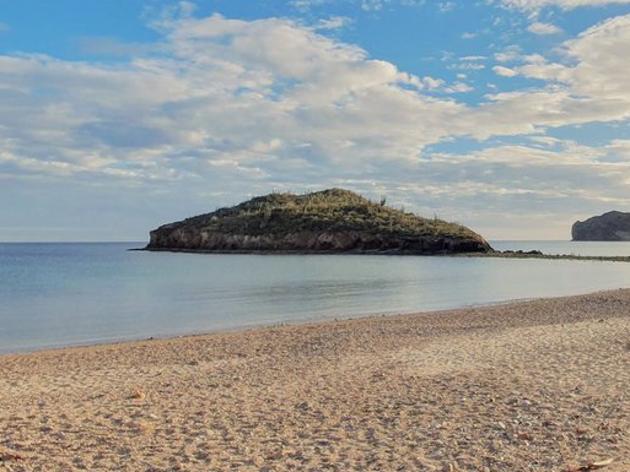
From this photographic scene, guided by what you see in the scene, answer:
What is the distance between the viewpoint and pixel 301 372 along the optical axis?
38.4 feet

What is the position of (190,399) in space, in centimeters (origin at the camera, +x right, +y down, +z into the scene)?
(-164, 235, 986)

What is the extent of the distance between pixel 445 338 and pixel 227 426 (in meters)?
8.19

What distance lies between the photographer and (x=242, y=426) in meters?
8.08

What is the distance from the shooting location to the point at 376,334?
650 inches

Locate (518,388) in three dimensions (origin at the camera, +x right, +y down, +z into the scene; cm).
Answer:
(314, 231, 917)

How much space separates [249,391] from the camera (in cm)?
1016

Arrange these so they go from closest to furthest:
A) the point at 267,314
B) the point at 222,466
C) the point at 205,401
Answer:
the point at 222,466 < the point at 205,401 < the point at 267,314

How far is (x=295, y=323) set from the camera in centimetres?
2116

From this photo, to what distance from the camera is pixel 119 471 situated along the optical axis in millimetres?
6619

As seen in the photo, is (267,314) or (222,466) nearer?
(222,466)

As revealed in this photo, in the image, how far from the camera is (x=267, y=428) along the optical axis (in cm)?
789

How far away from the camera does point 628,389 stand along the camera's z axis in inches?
334

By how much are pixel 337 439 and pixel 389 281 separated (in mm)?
31967

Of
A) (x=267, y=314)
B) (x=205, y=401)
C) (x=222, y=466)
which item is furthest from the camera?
(x=267, y=314)

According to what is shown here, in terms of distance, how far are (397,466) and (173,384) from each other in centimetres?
582

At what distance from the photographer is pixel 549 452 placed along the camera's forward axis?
6187 mm

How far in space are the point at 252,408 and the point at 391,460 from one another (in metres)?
2.98

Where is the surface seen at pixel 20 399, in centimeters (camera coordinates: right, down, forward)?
(-407, 234, 1043)

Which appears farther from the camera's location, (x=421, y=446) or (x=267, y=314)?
(x=267, y=314)

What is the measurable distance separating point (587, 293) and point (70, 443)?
24967 millimetres

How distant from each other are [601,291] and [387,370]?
21173 millimetres
